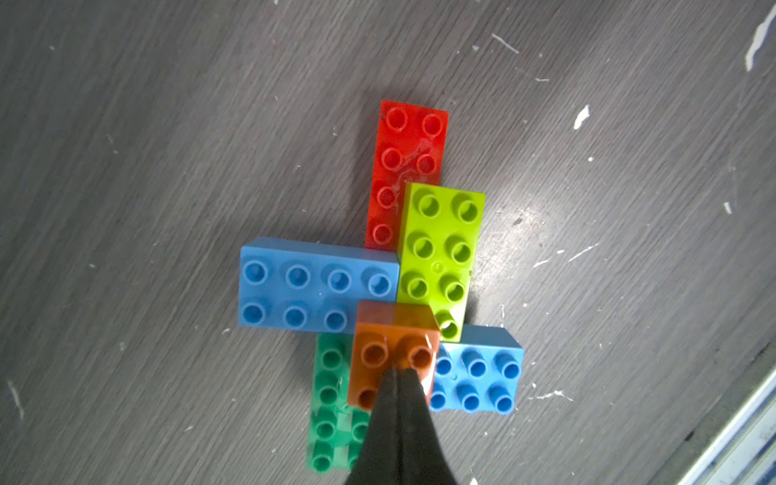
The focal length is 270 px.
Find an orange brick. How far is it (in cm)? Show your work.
Position in the image: (393, 325)
Edge pixels: (352, 353), (434, 362)
Size in the image = sqrt((434 - 352)^2 + (362 - 353)^2) = 82 px
Physical size: about 2.9 cm
Distance = focal length * physical size / size in the image = 270 * 2.9 / 82 = 9.5 cm
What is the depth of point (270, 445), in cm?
16.2
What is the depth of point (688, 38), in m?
0.150
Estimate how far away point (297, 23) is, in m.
0.130
